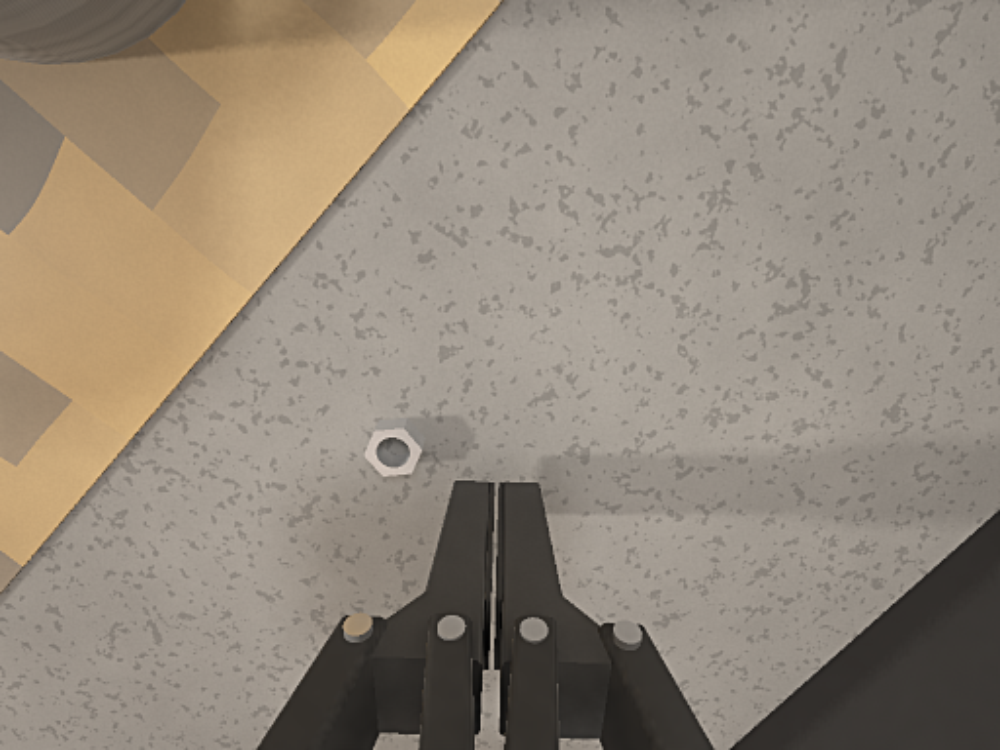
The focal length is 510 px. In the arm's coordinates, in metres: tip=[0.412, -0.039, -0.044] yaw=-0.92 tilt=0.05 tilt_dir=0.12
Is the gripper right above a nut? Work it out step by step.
Nut: at (387, 458)
Where the gripper would land: (495, 488)
Gap right in the picture ~ -0.029 m
Gap up in the picture ~ 0.010 m
Picture right, in the arm's axes = (cos(yaw), sin(yaw)) = (cos(-0.92), sin(-0.92)) = (0.606, -0.796)
Picture up, in the arm's axes = (-sin(yaw), cos(yaw)) = (0.796, 0.606)
Move = gap right * picture right + gap up * picture up = -0.029 * (0.606, -0.796) + 0.010 * (0.796, 0.606) = (-0.010, 0.029) m
Goal = tip + move = (0.412, -0.039) + (-0.010, 0.029) = (0.402, -0.010) m
Length of the move = sqrt((-0.010)**2 + 0.029**2) = 0.031 m
Lined up (within 0.02 m)? 0.031 >= 0.02, so no
